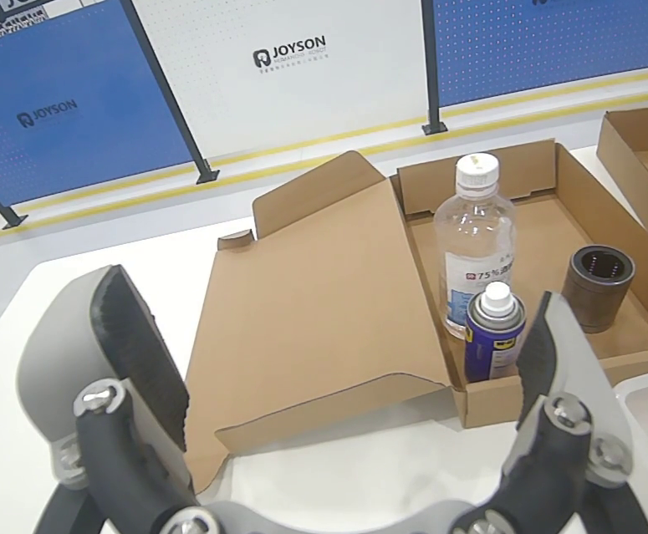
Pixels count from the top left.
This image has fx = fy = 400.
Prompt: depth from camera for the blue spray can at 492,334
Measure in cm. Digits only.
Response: 29.3

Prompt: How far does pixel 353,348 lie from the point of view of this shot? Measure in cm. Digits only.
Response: 36.1

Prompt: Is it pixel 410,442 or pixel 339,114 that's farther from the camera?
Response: pixel 339,114

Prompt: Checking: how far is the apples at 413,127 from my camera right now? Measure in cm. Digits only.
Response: No apples in this image

